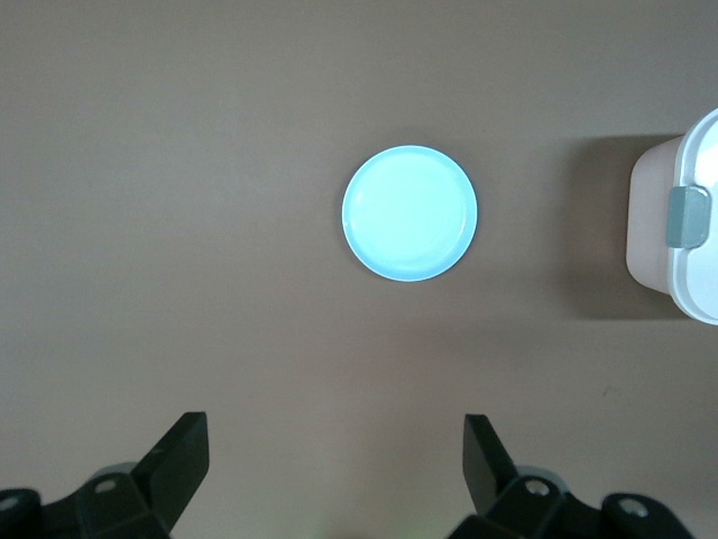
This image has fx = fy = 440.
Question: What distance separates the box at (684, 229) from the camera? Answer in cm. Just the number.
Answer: 45.5

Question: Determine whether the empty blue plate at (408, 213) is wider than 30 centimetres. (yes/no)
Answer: No.

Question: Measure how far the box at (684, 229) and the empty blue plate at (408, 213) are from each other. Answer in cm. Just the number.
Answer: 31.9

